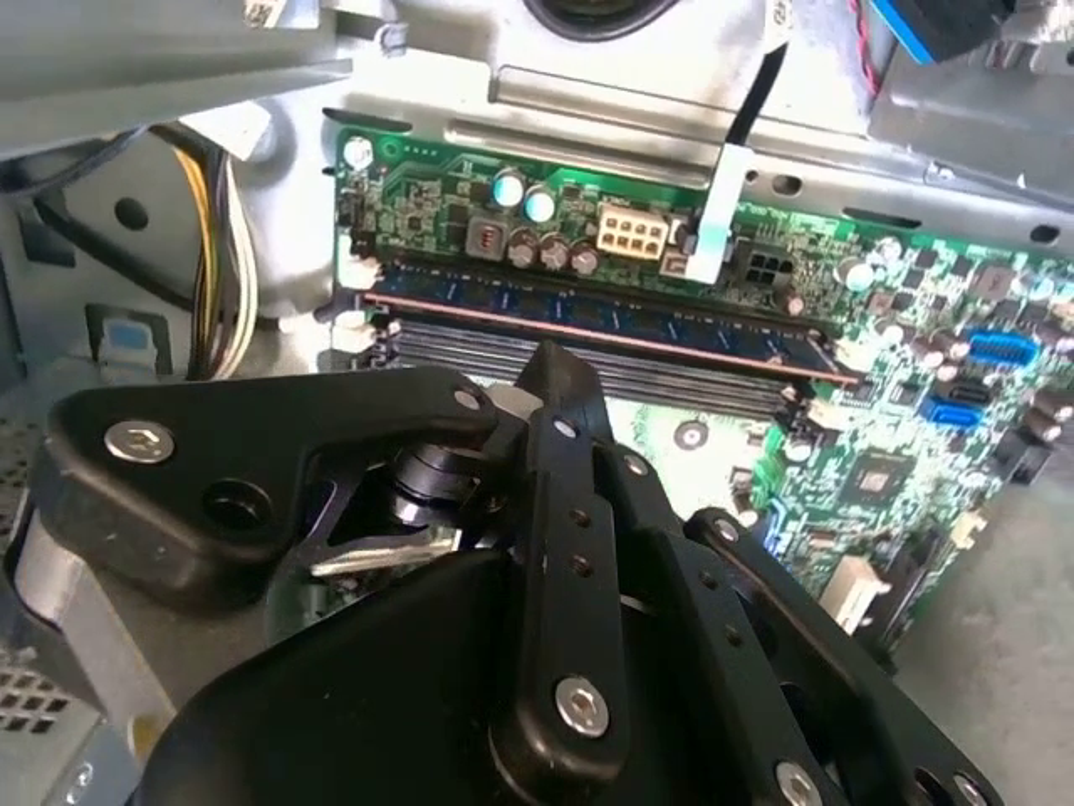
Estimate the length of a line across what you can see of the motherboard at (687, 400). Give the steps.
Physical span ~ 23.8 cm
Edge pixels: (338, 334), (1040, 468)
Apparent span = sqrt((1040 - 338)**2 + (468 - 334)**2) = 715 px
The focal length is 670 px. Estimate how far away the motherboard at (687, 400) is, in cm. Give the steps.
Depth = focal length * physical span / apparent span = 670 * 23.8 / 715 = 22.3 cm
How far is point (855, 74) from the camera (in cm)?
18.7
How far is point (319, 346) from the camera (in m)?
0.22
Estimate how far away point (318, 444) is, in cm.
8.3
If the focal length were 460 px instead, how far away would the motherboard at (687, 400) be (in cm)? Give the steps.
Depth = focal length * physical span / apparent span = 460 * 23.8 / 715 = 15.3 cm
